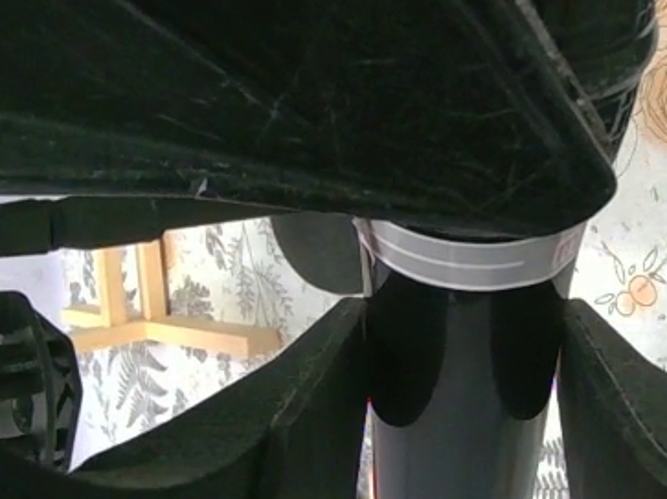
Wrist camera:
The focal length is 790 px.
Need to know if the surface at (x=190, y=136) is further from the camera than the surface at (x=513, y=494).
Answer: No
which one closer to camera, the surface at (x=340, y=408) or the surface at (x=157, y=92)?
Answer: surface at (x=157, y=92)
Checking: how far is the surface at (x=113, y=421) from my camera right now, in cm?
Answer: 68.9
Depth to the surface at (x=190, y=140), please. I need it in cm.
Answer: 8.1
In this picture, how far from the camera is the surface at (x=381, y=98), in cm?
Answer: 7.6
